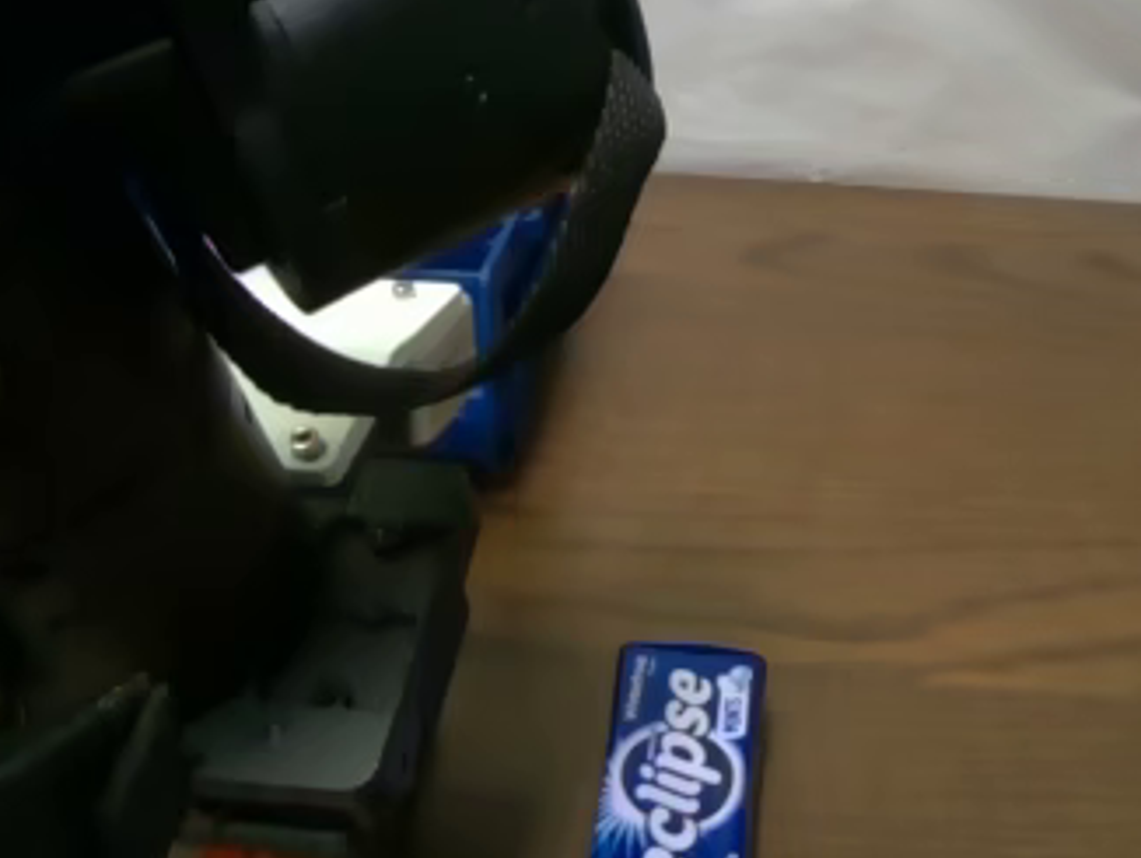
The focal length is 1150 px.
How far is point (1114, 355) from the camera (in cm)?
48.3
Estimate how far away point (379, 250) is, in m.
0.152
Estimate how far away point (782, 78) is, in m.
0.586
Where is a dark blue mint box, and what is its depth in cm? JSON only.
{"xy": [673, 845], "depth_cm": 25.0}
